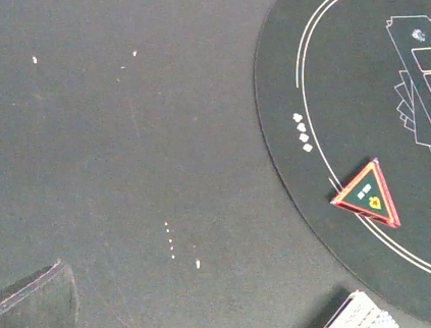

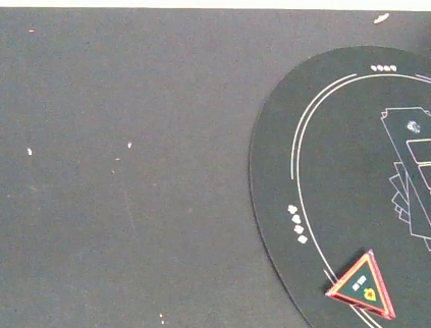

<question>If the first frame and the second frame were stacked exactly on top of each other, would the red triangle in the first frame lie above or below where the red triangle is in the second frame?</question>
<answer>above</answer>
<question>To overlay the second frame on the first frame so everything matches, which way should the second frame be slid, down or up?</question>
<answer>up</answer>
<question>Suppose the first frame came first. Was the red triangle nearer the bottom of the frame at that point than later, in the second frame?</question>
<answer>no</answer>
